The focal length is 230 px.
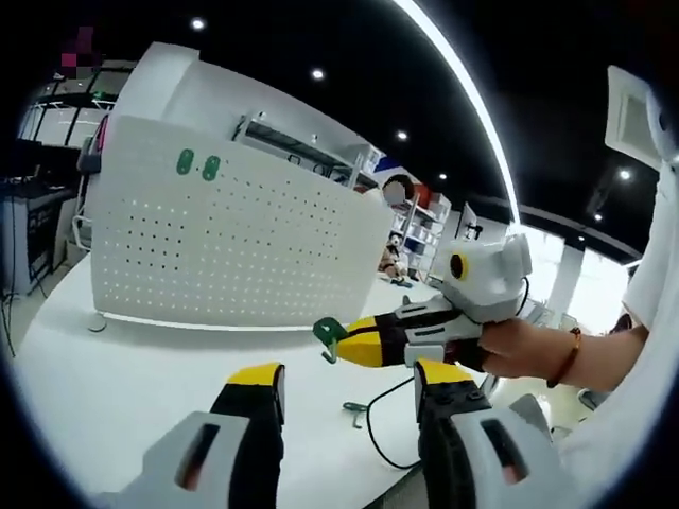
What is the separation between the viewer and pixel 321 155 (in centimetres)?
266.3

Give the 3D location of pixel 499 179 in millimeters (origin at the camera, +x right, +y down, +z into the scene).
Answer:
(3229, -1667, 3680)

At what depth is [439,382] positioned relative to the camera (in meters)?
0.08

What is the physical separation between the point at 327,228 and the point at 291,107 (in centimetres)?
293.5

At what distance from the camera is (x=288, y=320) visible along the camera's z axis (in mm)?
525

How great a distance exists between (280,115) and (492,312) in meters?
3.21

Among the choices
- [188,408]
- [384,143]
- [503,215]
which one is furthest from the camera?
[503,215]

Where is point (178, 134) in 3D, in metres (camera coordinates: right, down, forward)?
(-0.279, -0.210, 0.254)

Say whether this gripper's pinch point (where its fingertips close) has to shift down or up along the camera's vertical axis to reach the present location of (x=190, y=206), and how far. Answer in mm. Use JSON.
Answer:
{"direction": "up", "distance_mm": 142}

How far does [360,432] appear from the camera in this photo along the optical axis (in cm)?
27.5

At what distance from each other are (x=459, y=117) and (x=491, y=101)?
2.243ft

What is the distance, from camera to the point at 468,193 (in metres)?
5.04

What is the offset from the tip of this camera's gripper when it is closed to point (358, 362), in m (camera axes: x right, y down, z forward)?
(0.013, 0.035, 0.048)

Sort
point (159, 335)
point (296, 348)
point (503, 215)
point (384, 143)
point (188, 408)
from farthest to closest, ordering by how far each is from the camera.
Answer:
point (503, 215), point (384, 143), point (296, 348), point (159, 335), point (188, 408)

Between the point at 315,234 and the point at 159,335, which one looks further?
the point at 315,234

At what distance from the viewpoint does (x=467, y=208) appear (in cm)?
188.0

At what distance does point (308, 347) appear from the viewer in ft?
1.60

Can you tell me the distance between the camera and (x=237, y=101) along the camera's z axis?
2.03m

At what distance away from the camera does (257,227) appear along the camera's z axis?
1.338ft

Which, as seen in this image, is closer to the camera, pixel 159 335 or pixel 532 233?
pixel 159 335

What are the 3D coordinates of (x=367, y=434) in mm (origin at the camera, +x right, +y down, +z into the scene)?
(35, 275, 272)

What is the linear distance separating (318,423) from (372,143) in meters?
4.17

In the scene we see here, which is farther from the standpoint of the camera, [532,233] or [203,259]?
[532,233]

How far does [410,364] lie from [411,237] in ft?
13.70

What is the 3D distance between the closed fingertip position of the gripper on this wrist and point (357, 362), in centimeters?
6.1

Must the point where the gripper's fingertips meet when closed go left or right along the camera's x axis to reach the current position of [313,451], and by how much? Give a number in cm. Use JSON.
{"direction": "left", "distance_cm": 4.0}

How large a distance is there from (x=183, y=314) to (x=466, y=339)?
0.47 meters
